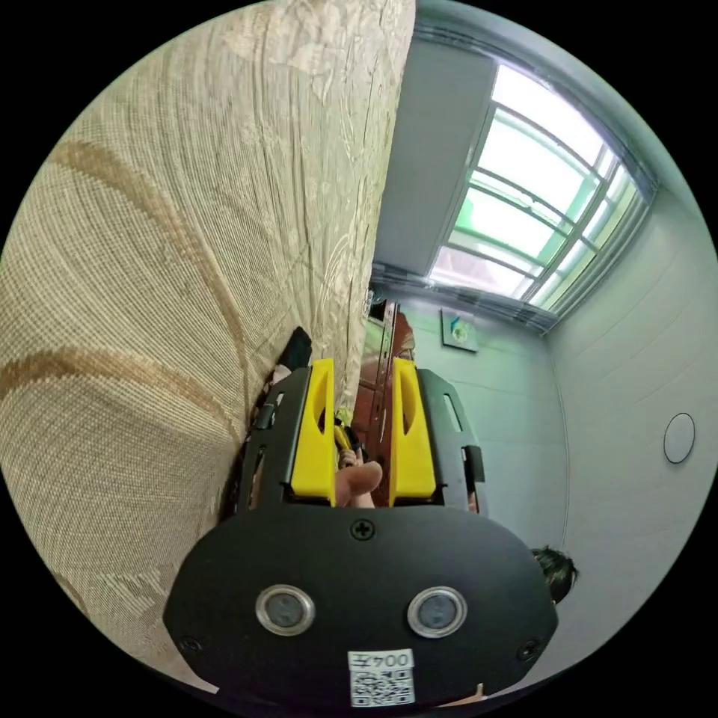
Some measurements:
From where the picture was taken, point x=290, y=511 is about 0.05 metres away.
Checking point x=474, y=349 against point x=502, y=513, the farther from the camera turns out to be point x=474, y=349.
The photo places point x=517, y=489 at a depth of 1.72 metres.
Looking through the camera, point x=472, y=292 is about 2.61 metres away.
